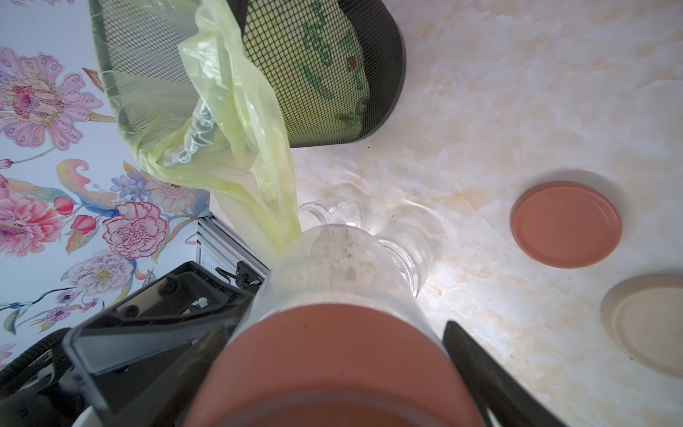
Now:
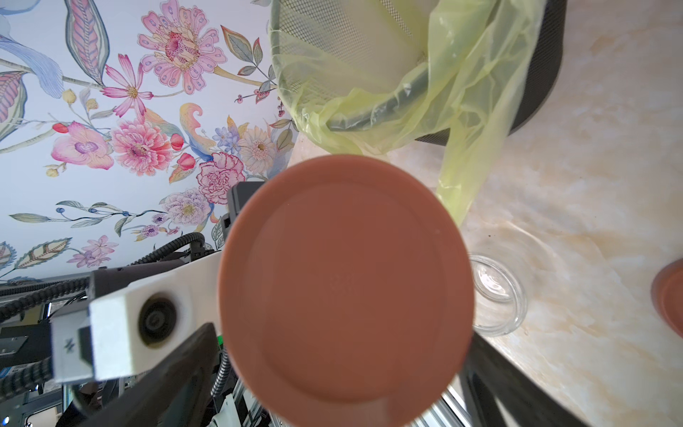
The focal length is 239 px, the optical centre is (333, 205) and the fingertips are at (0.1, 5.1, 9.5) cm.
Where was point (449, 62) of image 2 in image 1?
[219, 87]
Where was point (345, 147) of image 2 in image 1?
[200, 178]
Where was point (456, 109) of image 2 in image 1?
[247, 126]
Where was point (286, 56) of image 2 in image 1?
[125, 96]
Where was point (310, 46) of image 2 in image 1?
[156, 80]
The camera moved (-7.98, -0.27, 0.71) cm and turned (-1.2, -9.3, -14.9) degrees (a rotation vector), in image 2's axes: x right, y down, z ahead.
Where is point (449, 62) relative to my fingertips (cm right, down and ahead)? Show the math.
Same point in image 1: (219, 87)
Lens distortion: small
Corrected for the turn = (219, 87) rotated by (1.2, 9.3, 14.9) degrees = (295, 67)
Disparity in x = 295 - 449 = -154 px
Pixels from centre = 295 - 333 = -38 px
Depth = (focal length · move right - pixels from centre · move ahead) / disparity = (239 · (-7.98) - (-38) · 0.71) / (-154) = (-1907.22 - (-26.98)) / (-154) = -1880.24 / (-154) = 12.2 cm
Right of the camera ≈ 6.0 cm
Down from the camera ≈ -6.8 cm
Offset = (right, down, depth) - fingertips = (6.0, -6.8, 12.2) - (0.1, 5.1, 9.5) = (5.9, -11.9, 2.7) cm
Would closing now pinch that exact spot? no
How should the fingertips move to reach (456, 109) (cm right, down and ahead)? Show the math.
Same point in image 1: (247, 126)
Lens distortion: small
Corrected for the turn = (247, 126) rotated by (1.2, 9.3, 14.9) degrees = (311, 109)
Disparity in x = 311 - 456 = -145 px
Pixels from centre = 311 - 333 = -22 px
Depth = (focal length · move right - pixels from centre · move ahead) / disparity = (239 · (-7.98) - (-22) · 0.71) / (-145) = (-1907.22 - (-15.62)) / (-145) = -1891.6 / (-145) = 13.0 cm
Right of the camera ≈ 6.7 cm
Down from the camera ≈ -4.9 cm
Offset = (right, down, depth) - fingertips = (6.7, -4.9, 13.0) - (0.1, 5.1, 9.5) = (6.6, -10.0, 3.5) cm
Would closing now pinch that exact spot? no
